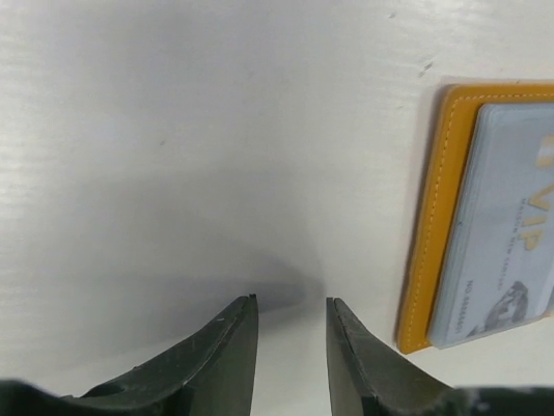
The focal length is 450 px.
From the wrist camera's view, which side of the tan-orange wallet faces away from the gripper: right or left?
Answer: right
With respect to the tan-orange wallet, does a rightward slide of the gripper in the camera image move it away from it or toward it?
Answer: toward it
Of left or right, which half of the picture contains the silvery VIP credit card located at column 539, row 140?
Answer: right
